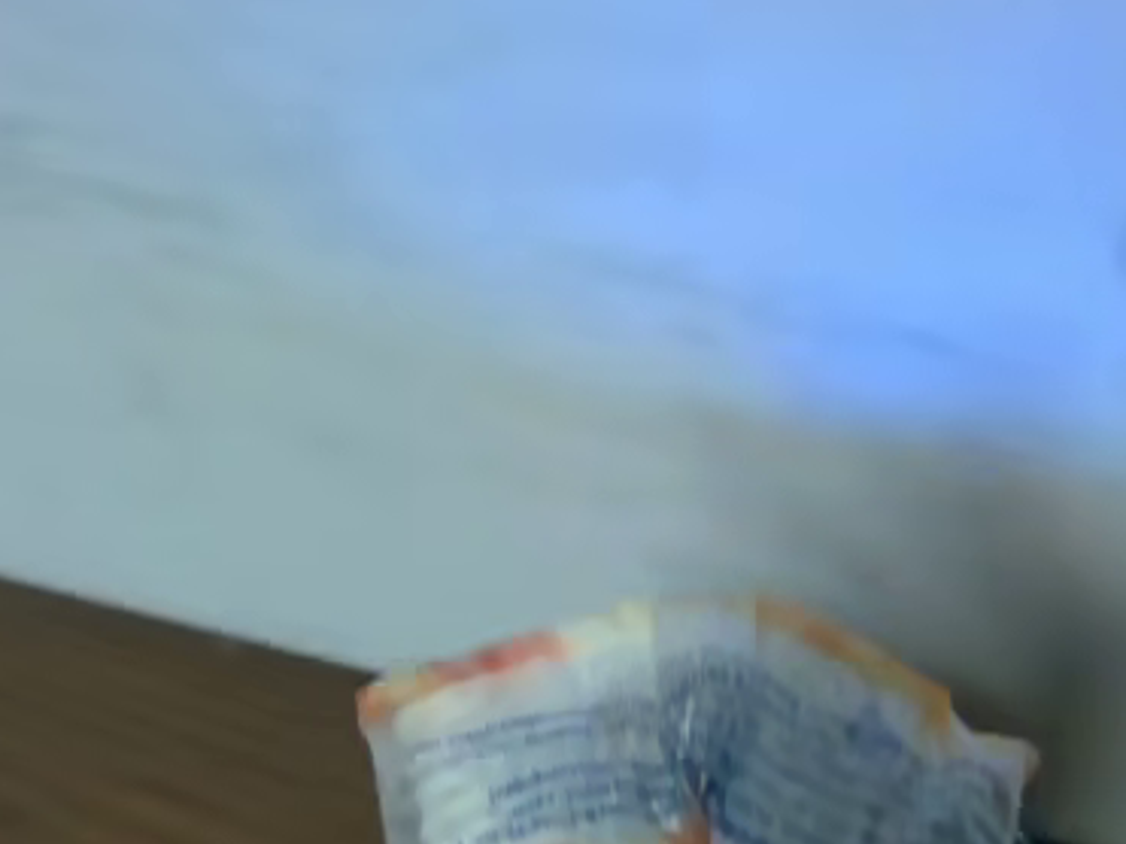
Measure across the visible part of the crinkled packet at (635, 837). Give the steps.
Real size ≈ 4.3 cm
Opposite edges: (390, 837), (1012, 837)
Size in pixels = 1012 − 390 = 622 px
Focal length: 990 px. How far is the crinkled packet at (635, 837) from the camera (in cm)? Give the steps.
Distance = focal length × real size ÷ size in pixels = 990 × 4.3 ÷ 622 = 6.8 cm
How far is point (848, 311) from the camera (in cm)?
15.2
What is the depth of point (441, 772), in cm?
6.8
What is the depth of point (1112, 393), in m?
0.149
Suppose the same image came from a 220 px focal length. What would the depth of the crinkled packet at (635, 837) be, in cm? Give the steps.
Distance = focal length × real size ÷ size in pixels = 220 × 4.3 ÷ 622 = 1.5 cm
